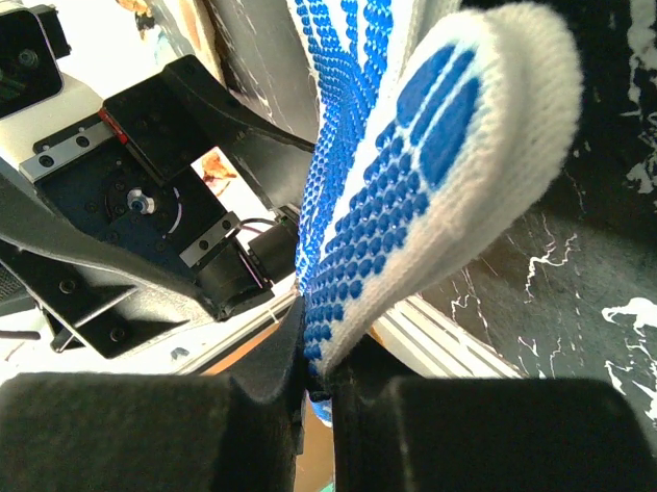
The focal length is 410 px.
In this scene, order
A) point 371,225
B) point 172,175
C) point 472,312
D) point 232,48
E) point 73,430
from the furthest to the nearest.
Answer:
point 232,48 → point 172,175 → point 472,312 → point 371,225 → point 73,430

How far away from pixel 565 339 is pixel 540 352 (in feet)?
0.076

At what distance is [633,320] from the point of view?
10.8cm

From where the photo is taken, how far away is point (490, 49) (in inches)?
1.86

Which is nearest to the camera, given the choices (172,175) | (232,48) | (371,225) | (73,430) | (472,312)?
(73,430)

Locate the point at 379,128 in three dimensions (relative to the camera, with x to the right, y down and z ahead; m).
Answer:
(0.009, -0.020, 0.069)

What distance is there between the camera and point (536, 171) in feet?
0.162

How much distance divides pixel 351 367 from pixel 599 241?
0.073 m

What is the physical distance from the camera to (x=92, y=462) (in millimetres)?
29

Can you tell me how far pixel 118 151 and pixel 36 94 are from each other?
44 millimetres

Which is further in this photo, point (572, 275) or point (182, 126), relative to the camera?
point (182, 126)

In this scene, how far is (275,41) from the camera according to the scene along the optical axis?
0.222 meters

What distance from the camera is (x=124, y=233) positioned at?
20.7 cm

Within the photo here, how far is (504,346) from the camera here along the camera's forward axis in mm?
192

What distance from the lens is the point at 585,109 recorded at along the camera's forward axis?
0.085m

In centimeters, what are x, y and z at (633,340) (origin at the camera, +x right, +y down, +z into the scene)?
(8.6, 2.7, 11.3)

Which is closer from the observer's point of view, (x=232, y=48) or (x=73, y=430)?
(x=73, y=430)

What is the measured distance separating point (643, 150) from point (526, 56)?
0.171 ft

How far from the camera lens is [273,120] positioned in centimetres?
32.8

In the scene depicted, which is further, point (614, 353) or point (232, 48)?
point (232, 48)

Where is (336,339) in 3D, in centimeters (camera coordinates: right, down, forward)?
(0.2, 1.9, 8.1)

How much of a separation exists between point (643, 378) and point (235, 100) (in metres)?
0.219

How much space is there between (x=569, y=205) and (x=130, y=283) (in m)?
0.151
